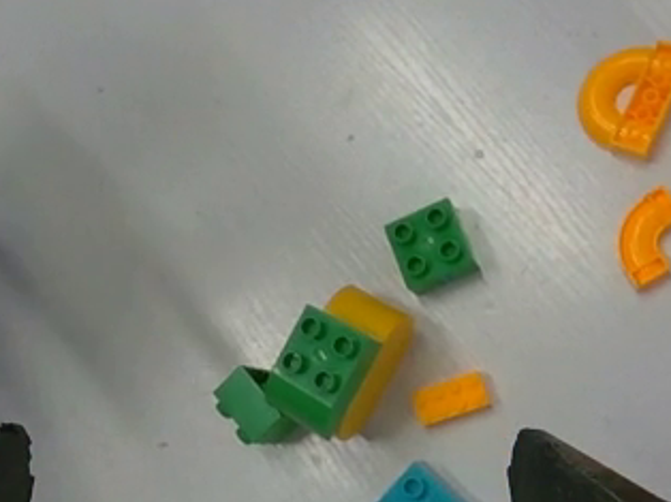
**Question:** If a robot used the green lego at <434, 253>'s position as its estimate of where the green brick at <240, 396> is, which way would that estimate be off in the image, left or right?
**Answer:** right

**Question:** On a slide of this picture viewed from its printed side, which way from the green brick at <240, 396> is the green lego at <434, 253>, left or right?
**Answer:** right

